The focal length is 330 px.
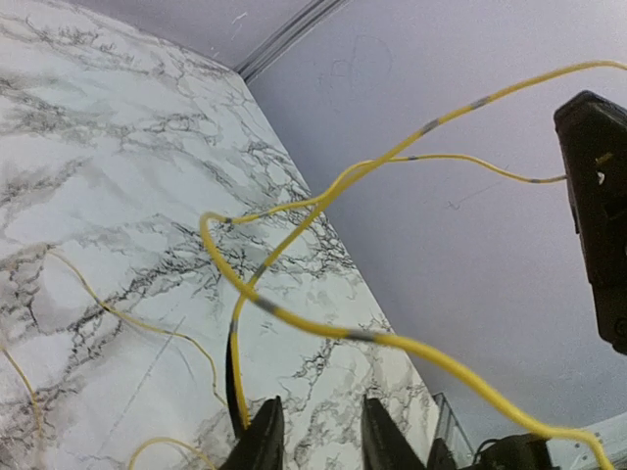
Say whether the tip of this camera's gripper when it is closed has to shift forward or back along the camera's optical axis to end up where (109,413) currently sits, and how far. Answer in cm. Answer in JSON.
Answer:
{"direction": "forward", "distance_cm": 4.0}

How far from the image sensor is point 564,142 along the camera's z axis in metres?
0.08

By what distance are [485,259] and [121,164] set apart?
0.49 m

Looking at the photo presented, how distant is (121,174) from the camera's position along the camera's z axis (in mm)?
226

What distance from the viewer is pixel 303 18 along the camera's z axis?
53.8 cm

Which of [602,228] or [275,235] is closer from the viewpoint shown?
[602,228]

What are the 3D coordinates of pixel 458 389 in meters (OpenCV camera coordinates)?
(0.245, 0.261, 0.512)

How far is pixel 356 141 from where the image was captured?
54.5 cm

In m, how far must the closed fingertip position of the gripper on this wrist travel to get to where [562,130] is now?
0.11

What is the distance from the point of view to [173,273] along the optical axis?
0.736ft

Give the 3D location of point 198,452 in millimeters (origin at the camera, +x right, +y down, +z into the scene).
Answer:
(-72, 125, 160)

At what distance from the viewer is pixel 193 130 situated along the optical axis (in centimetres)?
34.4

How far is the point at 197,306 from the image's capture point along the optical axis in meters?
0.23

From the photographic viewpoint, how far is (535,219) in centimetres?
43.5

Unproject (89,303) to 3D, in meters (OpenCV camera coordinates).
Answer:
(-0.133, 0.036, 0.158)

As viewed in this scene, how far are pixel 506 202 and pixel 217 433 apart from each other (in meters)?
0.48

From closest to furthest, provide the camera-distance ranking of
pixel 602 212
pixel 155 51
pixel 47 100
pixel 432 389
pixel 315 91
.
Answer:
pixel 602 212 → pixel 47 100 → pixel 155 51 → pixel 432 389 → pixel 315 91

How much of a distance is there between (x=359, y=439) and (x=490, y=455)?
158mm

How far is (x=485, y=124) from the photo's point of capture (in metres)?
0.45

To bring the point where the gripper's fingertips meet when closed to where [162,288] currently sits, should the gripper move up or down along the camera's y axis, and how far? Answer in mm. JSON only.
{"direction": "up", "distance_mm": 21}

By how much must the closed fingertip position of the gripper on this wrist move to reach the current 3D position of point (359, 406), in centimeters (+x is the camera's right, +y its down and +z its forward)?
(3.9, 11.6, 21.7)

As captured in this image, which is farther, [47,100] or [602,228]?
[47,100]

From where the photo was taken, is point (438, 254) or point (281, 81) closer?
point (438, 254)

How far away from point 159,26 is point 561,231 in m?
0.70

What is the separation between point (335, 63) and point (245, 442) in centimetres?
60.9

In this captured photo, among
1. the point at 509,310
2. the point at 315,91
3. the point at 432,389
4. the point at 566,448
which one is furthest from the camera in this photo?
the point at 315,91

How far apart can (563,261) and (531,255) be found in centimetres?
5.7
